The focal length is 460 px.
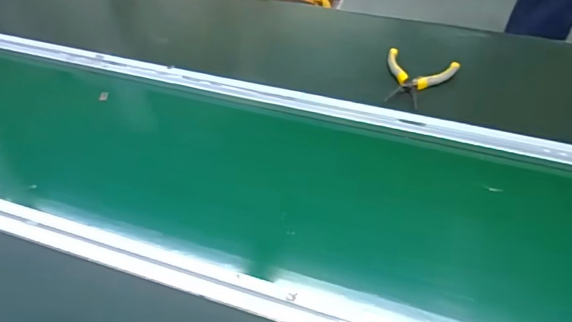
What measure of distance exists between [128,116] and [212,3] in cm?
38.0

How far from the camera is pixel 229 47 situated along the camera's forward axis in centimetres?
124.8

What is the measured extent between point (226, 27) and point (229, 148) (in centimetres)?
32.5

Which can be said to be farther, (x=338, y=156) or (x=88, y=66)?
(x=338, y=156)

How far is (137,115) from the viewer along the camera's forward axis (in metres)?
1.258

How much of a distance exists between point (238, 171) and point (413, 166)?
474 mm

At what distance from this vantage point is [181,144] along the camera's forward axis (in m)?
1.278

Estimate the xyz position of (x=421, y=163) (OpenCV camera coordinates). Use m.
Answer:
(0.329, 0.006, 1.112)

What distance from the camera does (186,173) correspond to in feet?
4.219

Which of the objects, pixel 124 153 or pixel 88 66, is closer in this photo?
pixel 88 66

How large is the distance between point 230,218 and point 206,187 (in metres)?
0.109

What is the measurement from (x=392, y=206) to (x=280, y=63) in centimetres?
48.9

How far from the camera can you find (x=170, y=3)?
1176 millimetres

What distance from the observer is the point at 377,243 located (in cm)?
118.3

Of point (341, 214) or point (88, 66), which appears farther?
point (341, 214)

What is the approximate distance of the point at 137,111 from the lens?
1255 mm

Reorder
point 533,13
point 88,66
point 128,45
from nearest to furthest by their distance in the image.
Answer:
point 88,66 < point 128,45 < point 533,13

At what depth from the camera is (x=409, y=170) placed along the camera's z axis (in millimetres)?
1132

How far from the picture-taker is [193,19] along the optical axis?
3.963 ft

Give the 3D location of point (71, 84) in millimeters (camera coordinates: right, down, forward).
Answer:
(-576, -205, 1230)

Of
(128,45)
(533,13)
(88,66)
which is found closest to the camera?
(88,66)

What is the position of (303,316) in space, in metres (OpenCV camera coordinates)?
(0.019, 0.172, 0.505)

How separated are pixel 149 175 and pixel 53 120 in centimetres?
29.5
